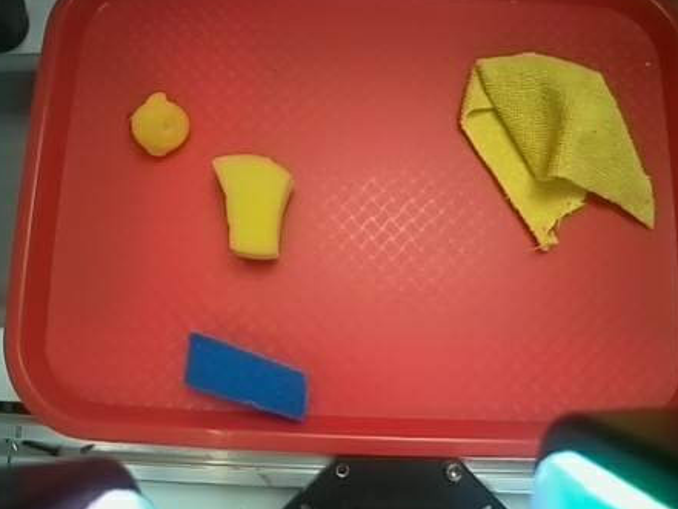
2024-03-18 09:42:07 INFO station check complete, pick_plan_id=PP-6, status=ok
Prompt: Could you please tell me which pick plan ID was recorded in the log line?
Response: The recorded pick plan ID is PP-6.

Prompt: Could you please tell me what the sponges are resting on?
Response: The sponges are resting on a tray.

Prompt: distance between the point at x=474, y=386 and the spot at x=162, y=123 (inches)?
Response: Somewhere around 10in.

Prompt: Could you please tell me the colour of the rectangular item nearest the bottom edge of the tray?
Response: It is blue.

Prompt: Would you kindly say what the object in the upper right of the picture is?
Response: It is a folded piece of cloth.

